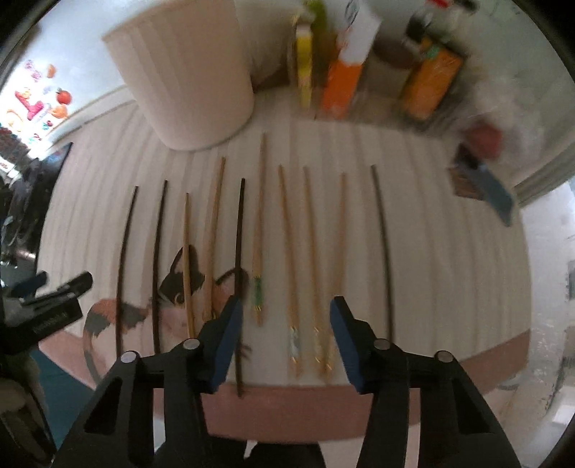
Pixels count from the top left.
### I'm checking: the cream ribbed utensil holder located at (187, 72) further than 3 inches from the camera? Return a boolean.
true

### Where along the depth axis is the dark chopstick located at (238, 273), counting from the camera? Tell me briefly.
Looks like 9.6 inches.

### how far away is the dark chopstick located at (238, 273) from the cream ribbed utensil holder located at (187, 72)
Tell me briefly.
Just about 9.1 inches.

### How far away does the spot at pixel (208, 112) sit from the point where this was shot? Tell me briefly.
The camera is 9.1 inches from the spot at pixel (208, 112).

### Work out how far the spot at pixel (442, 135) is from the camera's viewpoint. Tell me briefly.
About 11.6 inches from the camera.

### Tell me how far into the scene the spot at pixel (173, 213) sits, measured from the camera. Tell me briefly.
The spot at pixel (173, 213) sits about 10.7 inches away.

